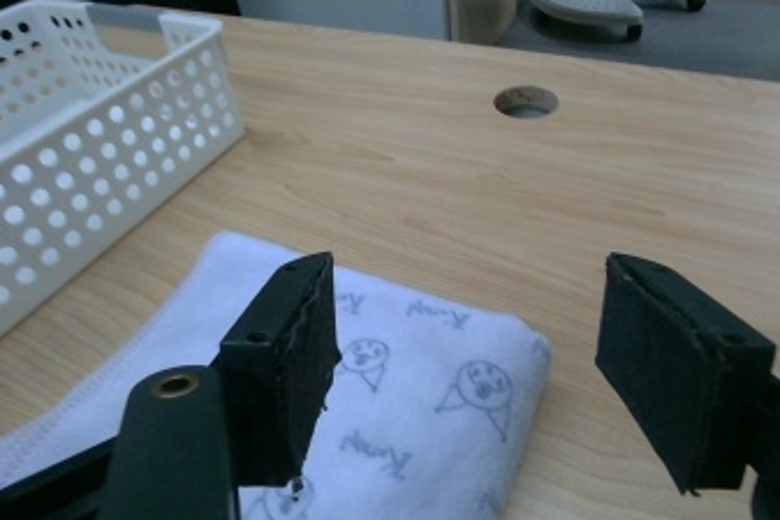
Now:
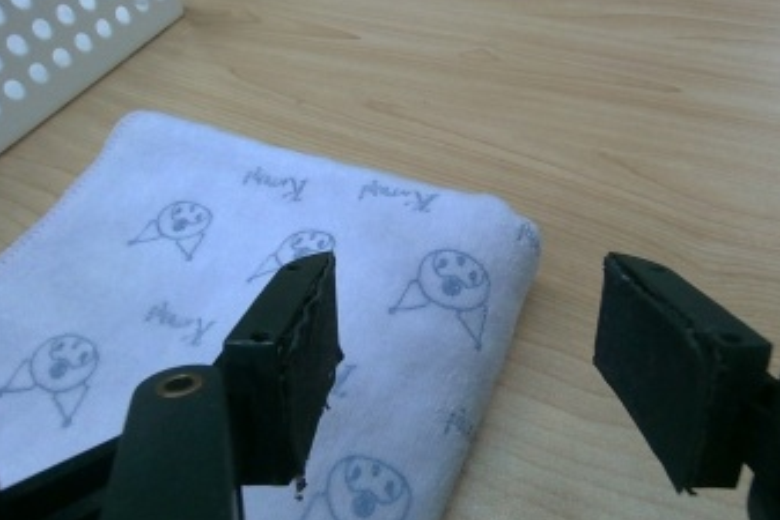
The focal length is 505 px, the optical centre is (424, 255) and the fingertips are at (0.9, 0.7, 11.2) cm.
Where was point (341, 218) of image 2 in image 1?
[393, 331]
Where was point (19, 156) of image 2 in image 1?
[113, 260]
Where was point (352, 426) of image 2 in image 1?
[410, 503]
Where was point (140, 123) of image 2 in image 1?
[225, 243]
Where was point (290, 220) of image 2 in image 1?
[350, 330]
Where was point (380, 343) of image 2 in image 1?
[429, 436]
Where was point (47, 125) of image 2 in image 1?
[135, 233]
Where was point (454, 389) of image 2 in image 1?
[486, 474]
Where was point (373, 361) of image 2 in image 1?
[425, 450]
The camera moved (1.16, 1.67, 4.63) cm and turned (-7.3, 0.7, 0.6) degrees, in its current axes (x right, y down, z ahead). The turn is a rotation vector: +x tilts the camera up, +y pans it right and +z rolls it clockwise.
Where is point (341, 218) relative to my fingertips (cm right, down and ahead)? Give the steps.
In image 1: (393, 331)
Lens distortion: small
Without the rotation = (393, 331) rotated by (7.3, -0.7, -0.6) degrees = (388, 266)
Disparity in y = 266 - 218 = 48 px
Pixels from centre = 266 - 255 = 11 px
Depth = (focal length * move down - pixels from centre * move ahead) / disparity = (505 * 1.67 - 11 * 4.63) / 48 = (843.35 - 50.93) / 48 = 792.42 / 48 = 16.5 cm
Right of the camera = (x - centre x) * depth / focal length = (341 - 424) * 16.5 / 505 = -2.7 cm
Down from the camera = (y - centre y) * depth / focal length = (218 - 255) * 16.5 / 505 = -1.2 cm
From the fingertips = (right, down, depth) - fingertips = (-2.7, -1.2, 16.5) - (0.9, 0.7, 11.2) = (-3.6, -1.9, 5.3) cm
Would the fingertips close on that exact spot? no
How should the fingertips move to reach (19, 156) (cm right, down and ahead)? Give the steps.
In image 1: (113, 260)
Lens distortion: small
Without the rotation = (113, 260) rotated by (7.3, -0.7, -0.6) degrees = (102, 199)
Disparity in x = 102 - 19 = 83 px
Pixels from centre = 102 - 424 = -322 px
Depth = (focal length * move right - pixels from centre * move ahead) / disparity = (505 * 1.16 - (-322) * 4.63) / 83 = (585.8 - (-1490.86)) / 83 = 2076.66 / 83 = 25.0 cm
Right of the camera ~ -20.3 cm
Down from the camera ~ -5.0 cm
From the fingertips = (right, down, depth) - fingertips = (-20.3, -5.0, 25.0) - (0.9, 0.7, 11.2) = (-21.2, -5.7, 13.8) cm
Would the fingertips close on that exact spot? no
